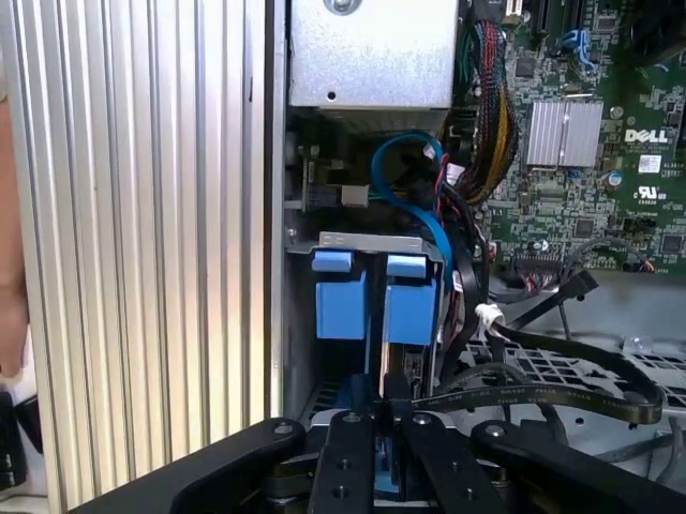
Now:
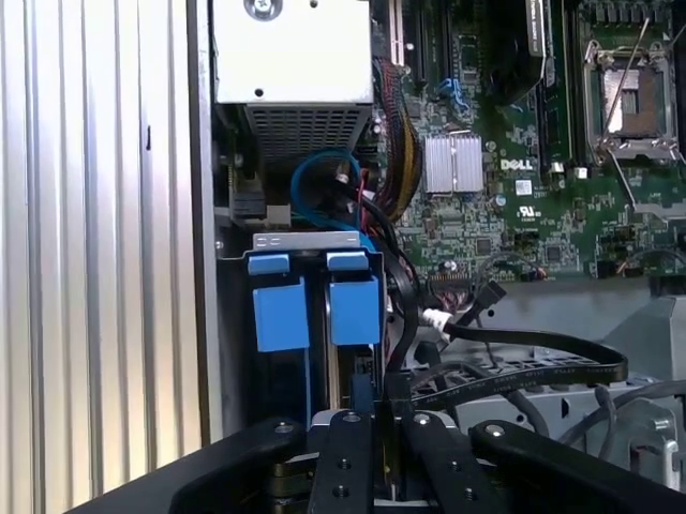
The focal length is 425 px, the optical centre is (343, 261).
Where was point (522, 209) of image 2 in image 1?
[642, 189]
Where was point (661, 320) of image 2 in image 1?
out of view
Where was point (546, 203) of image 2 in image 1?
[675, 185]
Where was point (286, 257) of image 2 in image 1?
[349, 257]
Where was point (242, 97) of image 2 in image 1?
[315, 101]
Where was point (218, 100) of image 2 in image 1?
[291, 103]
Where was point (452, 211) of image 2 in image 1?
[554, 186]
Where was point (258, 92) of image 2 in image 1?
[331, 95]
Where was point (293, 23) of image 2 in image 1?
[372, 16]
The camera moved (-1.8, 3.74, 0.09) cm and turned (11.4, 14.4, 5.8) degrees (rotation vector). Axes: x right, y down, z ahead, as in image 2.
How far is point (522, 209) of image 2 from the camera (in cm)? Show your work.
Match in image 1: (642, 189)
Lens distortion: small
Without the rotation = (642, 189) rotated by (-11.4, -14.4, -5.8) degrees = (497, 257)
Shift in y = 257 − 209 = 48 px
Pixels from centre = 257 − 261 = -4 px
Depth = (focal length × move down − pixels from centre × move ahead) ÷ shift = (425 × 3.74 − (-4) × 0.09) ÷ 48 = (1589.5 − (-0.36)) ÷ 48 = 1589.86 ÷ 48 = 33.1 cm
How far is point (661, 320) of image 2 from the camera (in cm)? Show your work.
Match in image 1: out of view, so can't triangulate
Depth ≈ 26.1 cm
